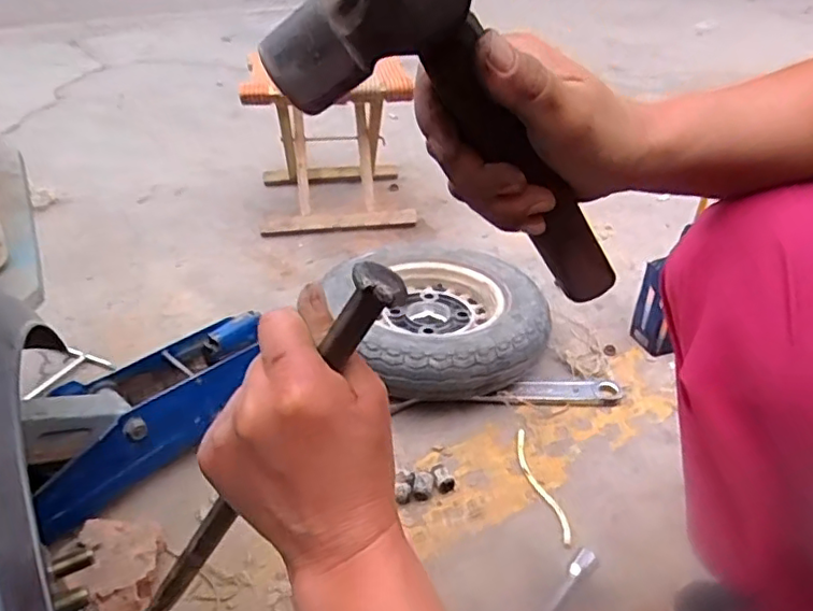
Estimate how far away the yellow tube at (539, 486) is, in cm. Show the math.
Edges: (516, 436), (570, 547)
Real size ≈ 14.6 cm
Apparent size = sqrt((570 - 516)^2 + (547 - 436)^2) = 123 px
Focal length ≈ 630 px
Distance from the camera = focal length * real size / apparent size = 630 * 14.6 / 123 = 74.8 cm
